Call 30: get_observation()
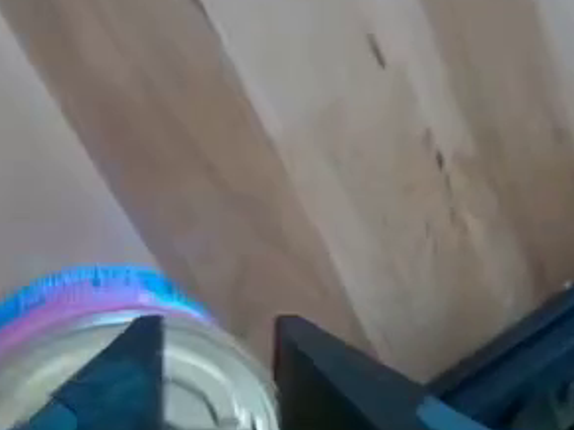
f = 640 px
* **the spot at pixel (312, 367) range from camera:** 9 centimeters.
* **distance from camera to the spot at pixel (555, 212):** 23 centimeters.
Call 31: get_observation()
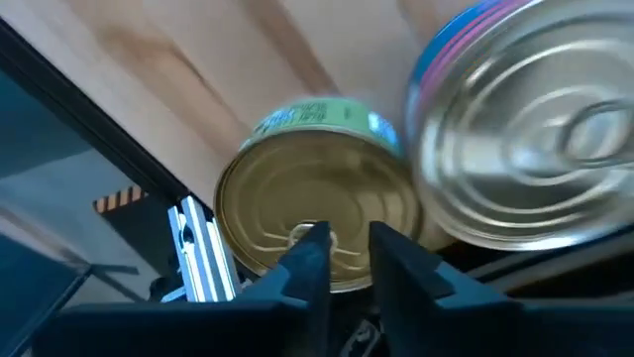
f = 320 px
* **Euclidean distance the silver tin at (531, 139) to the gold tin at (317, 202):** 8 centimeters.
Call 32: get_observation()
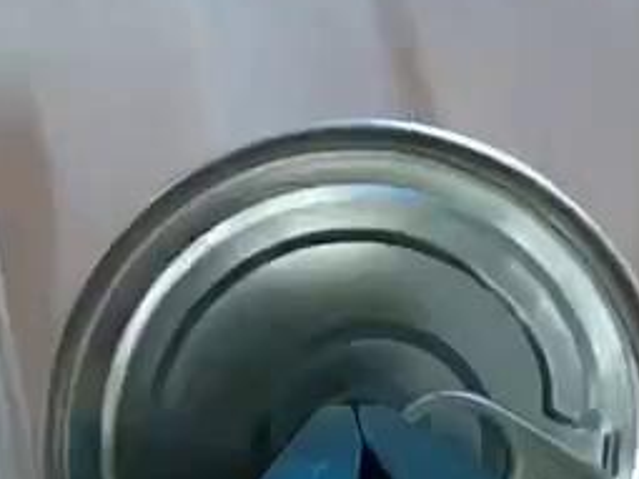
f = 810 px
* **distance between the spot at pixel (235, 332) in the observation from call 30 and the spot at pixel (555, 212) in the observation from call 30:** 11 centimeters.
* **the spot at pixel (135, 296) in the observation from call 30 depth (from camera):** 14 centimeters.
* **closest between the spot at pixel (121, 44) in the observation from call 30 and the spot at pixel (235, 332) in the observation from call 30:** The spot at pixel (121, 44) in the observation from call 30.
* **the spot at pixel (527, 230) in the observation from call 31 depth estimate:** 12 centimeters.
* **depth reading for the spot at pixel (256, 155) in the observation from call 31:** 12 centimeters.
